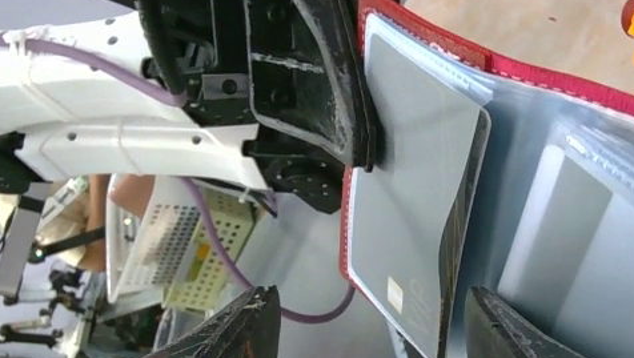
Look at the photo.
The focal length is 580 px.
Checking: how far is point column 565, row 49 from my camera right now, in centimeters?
Depth: 39.2 centimeters.

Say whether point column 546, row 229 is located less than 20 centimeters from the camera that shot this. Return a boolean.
true

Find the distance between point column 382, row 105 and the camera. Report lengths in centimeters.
16.1 centimeters or so.

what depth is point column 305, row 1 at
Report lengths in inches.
I'd estimate 7.2 inches.

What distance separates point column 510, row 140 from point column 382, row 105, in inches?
Close to 1.8 inches.

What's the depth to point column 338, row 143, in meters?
The depth is 0.173 meters.

